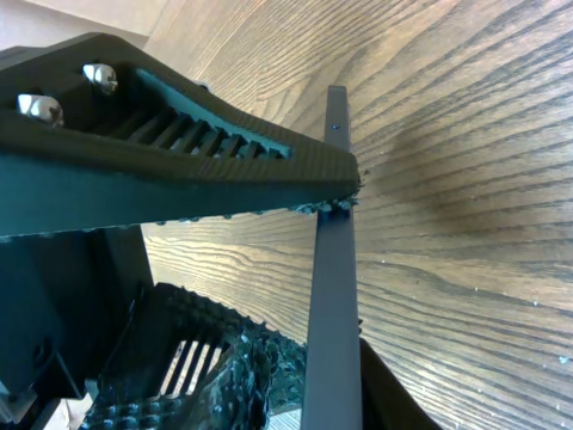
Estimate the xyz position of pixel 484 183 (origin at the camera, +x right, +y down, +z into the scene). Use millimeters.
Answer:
(82, -13, 157)

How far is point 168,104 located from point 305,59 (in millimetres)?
203

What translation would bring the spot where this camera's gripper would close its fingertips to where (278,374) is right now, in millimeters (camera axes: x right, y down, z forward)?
(-8, 19, 36)

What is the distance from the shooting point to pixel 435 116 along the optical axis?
179 mm

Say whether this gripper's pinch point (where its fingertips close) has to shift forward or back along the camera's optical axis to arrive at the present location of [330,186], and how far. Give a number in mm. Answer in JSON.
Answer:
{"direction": "back", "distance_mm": 17}

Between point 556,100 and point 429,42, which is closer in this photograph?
point 556,100

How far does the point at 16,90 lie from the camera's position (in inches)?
2.80

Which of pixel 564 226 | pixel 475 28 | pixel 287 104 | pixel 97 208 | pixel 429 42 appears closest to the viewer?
pixel 97 208

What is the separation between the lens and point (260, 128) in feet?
0.29

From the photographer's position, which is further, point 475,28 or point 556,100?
point 475,28

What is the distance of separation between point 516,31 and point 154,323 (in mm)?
180

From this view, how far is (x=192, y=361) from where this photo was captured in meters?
0.15

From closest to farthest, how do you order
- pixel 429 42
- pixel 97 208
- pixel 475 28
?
pixel 97 208
pixel 475 28
pixel 429 42

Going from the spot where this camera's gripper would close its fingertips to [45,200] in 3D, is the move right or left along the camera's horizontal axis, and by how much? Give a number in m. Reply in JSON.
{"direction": "left", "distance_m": 0.044}

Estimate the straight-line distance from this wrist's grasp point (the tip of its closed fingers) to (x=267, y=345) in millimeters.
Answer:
47

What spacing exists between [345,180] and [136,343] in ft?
0.35

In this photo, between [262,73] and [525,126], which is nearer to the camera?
[525,126]

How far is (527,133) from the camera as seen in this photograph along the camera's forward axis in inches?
5.59

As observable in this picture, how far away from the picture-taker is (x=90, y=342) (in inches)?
5.23

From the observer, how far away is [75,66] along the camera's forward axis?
0.284 feet

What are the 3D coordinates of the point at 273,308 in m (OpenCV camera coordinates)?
(-0.009, 0.073, 0.305)

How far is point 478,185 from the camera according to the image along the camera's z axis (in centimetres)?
15.9

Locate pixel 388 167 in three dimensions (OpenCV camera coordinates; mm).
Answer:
(55, -25, 204)

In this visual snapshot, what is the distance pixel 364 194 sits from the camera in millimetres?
219

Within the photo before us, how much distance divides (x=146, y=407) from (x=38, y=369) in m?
0.04

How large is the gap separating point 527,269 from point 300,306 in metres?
0.16

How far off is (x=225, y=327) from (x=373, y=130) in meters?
0.13
